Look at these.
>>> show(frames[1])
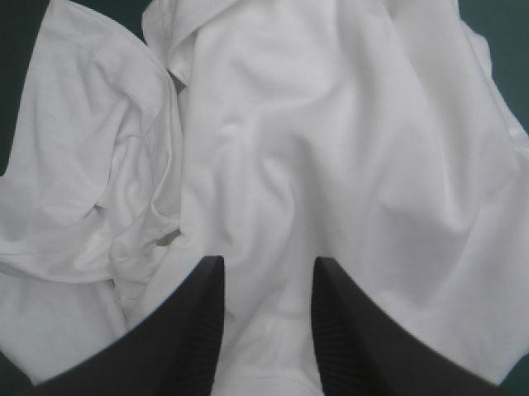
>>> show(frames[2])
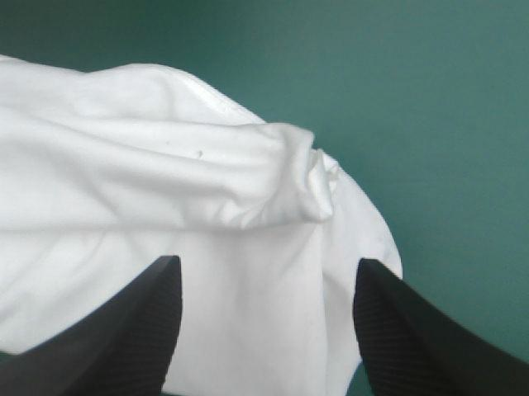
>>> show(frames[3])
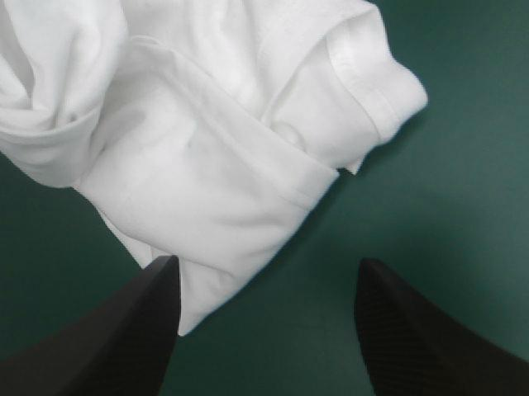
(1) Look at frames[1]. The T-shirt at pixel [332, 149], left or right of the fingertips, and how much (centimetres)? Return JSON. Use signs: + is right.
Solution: {"right_cm": 3.2}
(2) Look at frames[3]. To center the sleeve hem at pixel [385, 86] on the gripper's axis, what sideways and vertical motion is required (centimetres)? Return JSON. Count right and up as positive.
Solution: {"right_cm": 5.0, "up_cm": 4.9}
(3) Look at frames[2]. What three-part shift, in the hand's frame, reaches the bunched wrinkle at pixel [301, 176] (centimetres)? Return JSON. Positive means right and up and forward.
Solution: {"right_cm": 1.3, "up_cm": 1.9, "forward_cm": 4.2}
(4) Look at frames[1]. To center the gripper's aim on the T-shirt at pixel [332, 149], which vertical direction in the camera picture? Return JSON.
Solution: {"value": "up"}
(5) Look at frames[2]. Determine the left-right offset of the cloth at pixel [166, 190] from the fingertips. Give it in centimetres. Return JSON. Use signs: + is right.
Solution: {"right_cm": -4.5}
